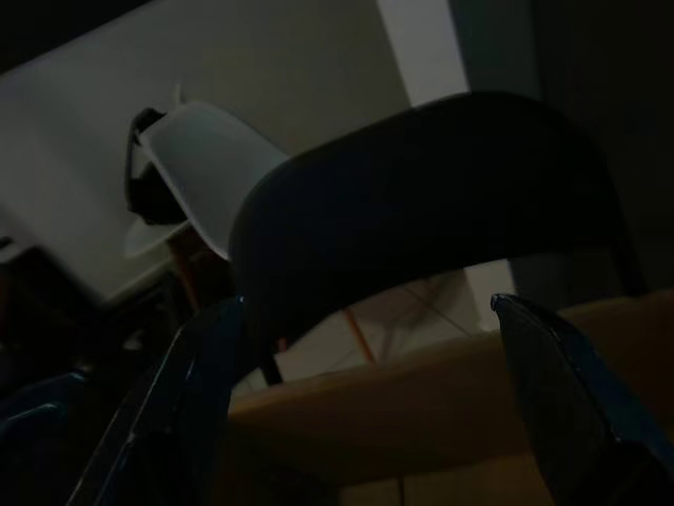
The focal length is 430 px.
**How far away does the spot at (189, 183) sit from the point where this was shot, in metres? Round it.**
1.06 metres.

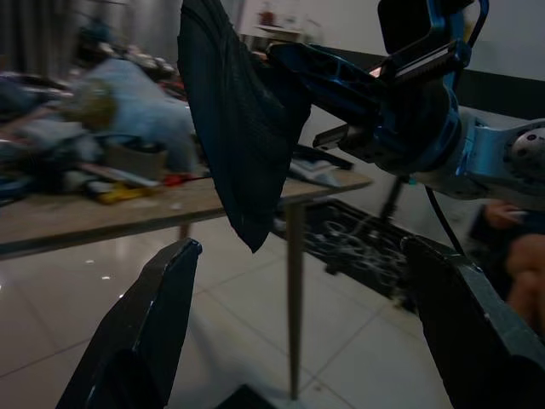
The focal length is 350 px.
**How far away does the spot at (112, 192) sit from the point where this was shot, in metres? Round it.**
0.42 metres.

